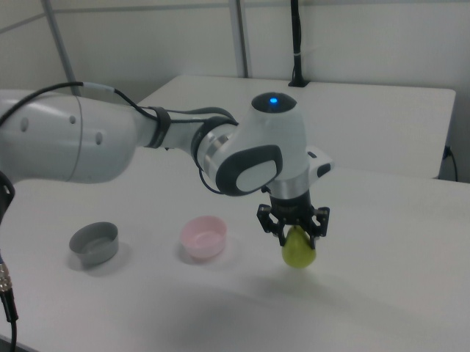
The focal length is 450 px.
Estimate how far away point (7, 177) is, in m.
0.507
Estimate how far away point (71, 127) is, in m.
0.522
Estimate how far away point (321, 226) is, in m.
0.848
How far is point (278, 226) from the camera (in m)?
0.874
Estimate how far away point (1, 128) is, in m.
0.487
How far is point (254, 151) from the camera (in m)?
0.671
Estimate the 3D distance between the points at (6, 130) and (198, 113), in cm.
32.7
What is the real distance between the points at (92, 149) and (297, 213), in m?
0.407
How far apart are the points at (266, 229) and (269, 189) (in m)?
0.147
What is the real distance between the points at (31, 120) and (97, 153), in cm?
8.0
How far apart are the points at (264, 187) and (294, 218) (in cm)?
11.3
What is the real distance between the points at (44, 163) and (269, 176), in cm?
32.7
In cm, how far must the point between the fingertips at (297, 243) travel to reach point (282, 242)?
3.3
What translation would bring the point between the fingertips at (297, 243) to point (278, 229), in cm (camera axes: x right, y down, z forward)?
-4.4, -3.6, -4.3
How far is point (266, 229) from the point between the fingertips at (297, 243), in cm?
7.8
